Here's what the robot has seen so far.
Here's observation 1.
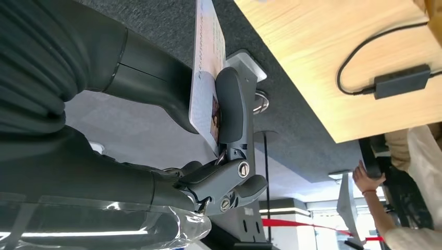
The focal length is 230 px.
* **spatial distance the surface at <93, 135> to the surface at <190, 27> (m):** 2.14
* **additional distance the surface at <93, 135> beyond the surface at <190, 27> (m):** 1.49
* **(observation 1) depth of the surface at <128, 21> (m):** 1.22
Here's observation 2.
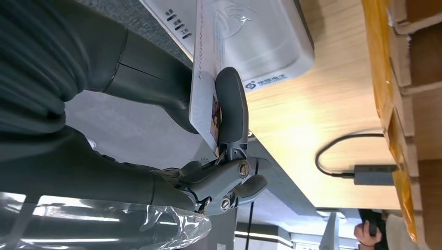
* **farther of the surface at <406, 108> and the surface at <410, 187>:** surface at <410, 187>
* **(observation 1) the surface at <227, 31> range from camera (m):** 1.24
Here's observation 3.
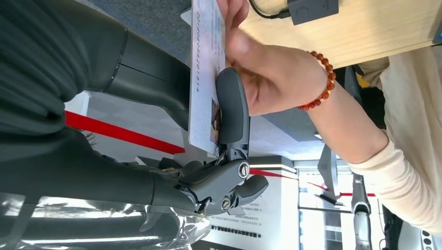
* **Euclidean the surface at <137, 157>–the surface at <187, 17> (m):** 0.97
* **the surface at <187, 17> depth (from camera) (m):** 1.46
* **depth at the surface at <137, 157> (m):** 1.04
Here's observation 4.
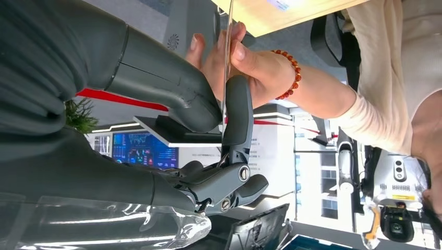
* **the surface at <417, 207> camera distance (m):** 1.38
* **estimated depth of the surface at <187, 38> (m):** 1.18
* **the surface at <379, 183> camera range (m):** 1.49
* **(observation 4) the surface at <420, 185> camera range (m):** 1.39
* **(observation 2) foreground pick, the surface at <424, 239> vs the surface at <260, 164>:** surface at <424, 239>
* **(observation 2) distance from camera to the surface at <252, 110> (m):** 0.28
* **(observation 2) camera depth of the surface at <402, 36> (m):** 0.09
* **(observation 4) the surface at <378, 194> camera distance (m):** 1.48
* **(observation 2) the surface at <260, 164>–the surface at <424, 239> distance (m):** 2.33
